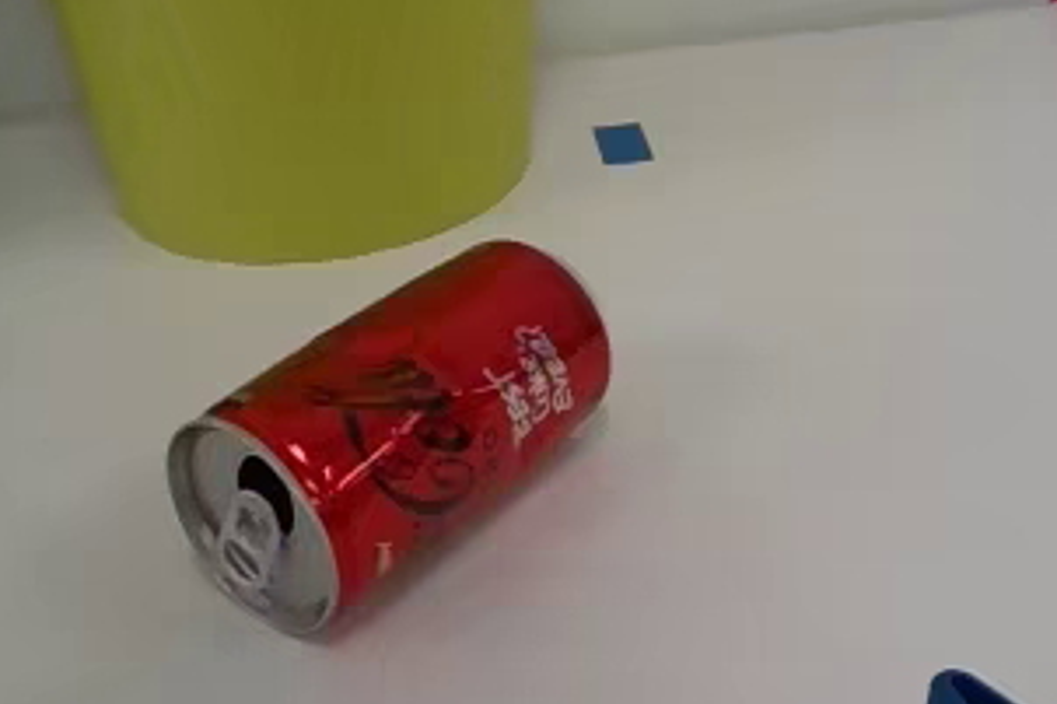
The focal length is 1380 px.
<question>What's the biggest dimension of the red can? [cm]</question>
<answer>11.0 centimetres or so.</answer>
<question>What width must the gripper clear to close on the red can? [cm]</question>
<answer>Something like 5.2 centimetres.</answer>
